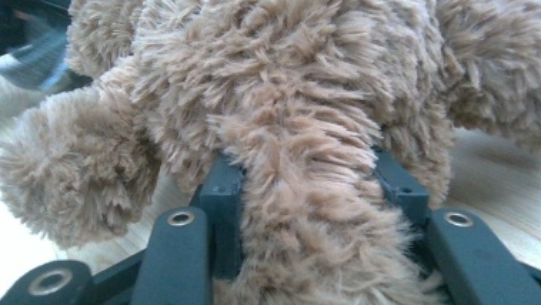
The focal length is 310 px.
[request] What's the z-distance of the spot at pixel <223, 44> from the camera? A rough figure will do.
[reply] The camera is separated from the spot at pixel <223, 44> by 3 inches.
[request] distance from camera to the spot at pixel <363, 136>? A rough figure will do.
[reply] From the look of it, the spot at pixel <363, 136> is 3 inches from the camera.
[request] Work out how far the spot at pixel <70, 146> is from the camera's viewpoint. A rough figure will do.
[reply] The spot at pixel <70, 146> has a depth from the camera of 4 inches.
[request] Is it the case that the spot at pixel <496, 44> lies farther from the camera than the spot at pixel <373, 300>? Write 1 for yes and 0 for no.
[reply] 1
[request] Tell me how far into the scene the spot at pixel <122, 167> sits, measured from the camera. A rough figure will do.
[reply] Relative to the camera, the spot at pixel <122, 167> sits at a depth of 4 inches.
[request] From this vantage point, how far off is the spot at pixel <194, 89>? A rough figure will do.
[reply] The distance from the camera to the spot at pixel <194, 89> is 3 inches.
[request] I need the actual distance from the spot at pixel <363, 136> to the spot at pixel <496, 44>, not the on-screen one. A rough figure will do.
[reply] Taking depth into account, the spot at pixel <363, 136> and the spot at pixel <496, 44> are 2 inches apart.
[request] How far off is the spot at pixel <70, 146> from the spot at pixel <223, 44>? A rough figure will do.
[reply] The Euclidean distance from the spot at pixel <223, 44> to the spot at pixel <70, 146> measures 2 inches.
